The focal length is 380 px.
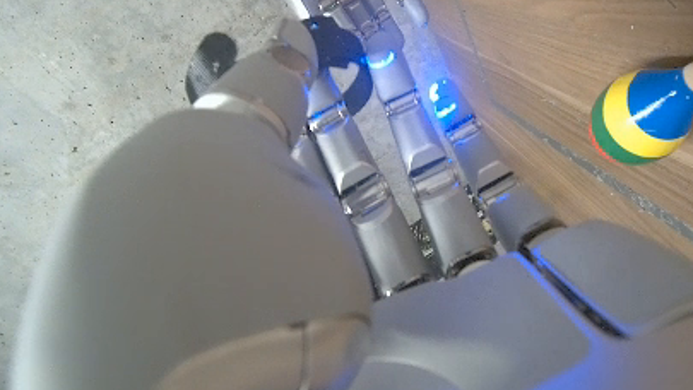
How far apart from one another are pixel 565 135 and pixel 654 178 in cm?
13.2

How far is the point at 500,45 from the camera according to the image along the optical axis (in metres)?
0.47

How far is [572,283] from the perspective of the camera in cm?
6.2

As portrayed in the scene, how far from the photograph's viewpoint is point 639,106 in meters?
0.21

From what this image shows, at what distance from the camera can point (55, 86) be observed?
2.480ft

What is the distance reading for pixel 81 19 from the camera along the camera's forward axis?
2.346ft

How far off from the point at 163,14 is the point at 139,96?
0.15 meters

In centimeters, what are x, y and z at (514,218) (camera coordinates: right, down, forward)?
(4.4, 0.6, 9.6)

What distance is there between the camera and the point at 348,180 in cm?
12.1

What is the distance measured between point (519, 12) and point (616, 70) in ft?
0.46

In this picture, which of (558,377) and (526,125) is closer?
(558,377)

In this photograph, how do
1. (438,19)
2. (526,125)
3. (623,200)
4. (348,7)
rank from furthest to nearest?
1. (438,19)
2. (526,125)
3. (623,200)
4. (348,7)

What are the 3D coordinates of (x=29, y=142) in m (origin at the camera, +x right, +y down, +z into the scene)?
(-0.568, -0.089, 0.793)

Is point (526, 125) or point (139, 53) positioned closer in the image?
point (526, 125)

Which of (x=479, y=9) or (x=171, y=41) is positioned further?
(x=171, y=41)

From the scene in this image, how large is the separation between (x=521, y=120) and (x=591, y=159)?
16.2cm

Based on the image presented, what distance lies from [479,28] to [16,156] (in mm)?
849

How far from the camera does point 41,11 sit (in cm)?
70.7

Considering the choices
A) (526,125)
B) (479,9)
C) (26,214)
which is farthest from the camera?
(26,214)

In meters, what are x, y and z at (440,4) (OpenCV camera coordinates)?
(0.159, -0.293, 0.618)

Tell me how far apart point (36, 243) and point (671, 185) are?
3.519 feet

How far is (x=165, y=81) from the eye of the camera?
30.19 inches

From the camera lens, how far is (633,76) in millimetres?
216
